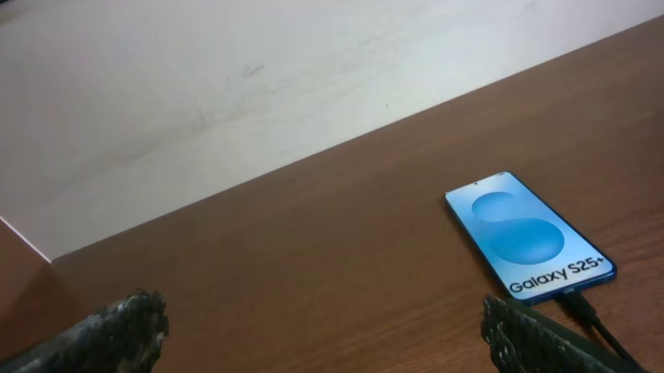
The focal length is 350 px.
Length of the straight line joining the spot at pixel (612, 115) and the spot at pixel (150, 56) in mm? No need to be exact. 634 millimetres.
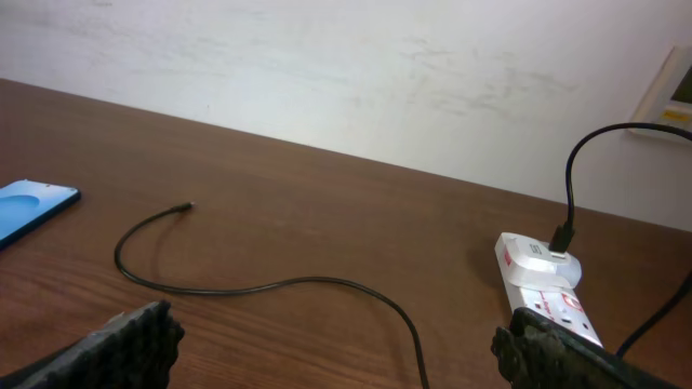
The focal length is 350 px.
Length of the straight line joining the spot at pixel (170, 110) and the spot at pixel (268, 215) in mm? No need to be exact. 374 millimetres.
